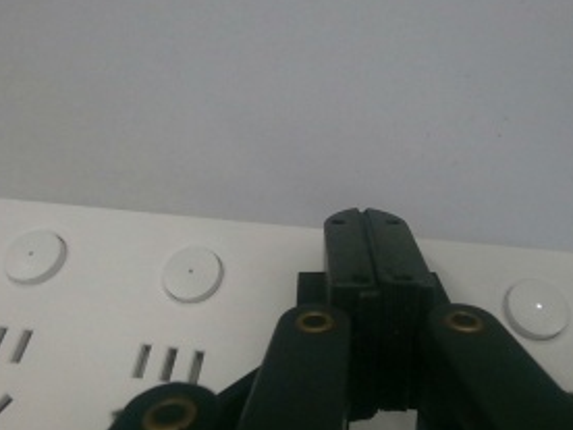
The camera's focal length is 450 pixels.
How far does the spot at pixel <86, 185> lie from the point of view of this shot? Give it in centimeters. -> Around 17.0 centimeters.
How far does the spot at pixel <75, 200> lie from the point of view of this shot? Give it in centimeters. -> Around 16.7 centimeters.
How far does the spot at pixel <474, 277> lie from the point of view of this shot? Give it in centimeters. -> Around 10.8 centimeters.
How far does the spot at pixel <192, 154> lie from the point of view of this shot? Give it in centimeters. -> Around 17.4 centimeters.
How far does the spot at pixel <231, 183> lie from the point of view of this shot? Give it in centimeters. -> Around 16.6 centimeters.
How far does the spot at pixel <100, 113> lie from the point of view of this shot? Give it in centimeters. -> Around 18.8 centimeters.
